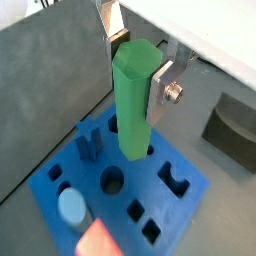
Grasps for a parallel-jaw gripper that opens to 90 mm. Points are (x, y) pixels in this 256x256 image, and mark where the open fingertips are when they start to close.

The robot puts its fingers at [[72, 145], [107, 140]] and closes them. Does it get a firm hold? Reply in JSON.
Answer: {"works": true}

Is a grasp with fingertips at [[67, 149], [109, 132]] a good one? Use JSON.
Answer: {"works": true}

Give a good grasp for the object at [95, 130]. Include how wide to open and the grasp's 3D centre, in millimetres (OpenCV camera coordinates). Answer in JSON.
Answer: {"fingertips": [[71, 149], [106, 134]], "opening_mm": 66, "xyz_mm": [-66, 17, 288]}

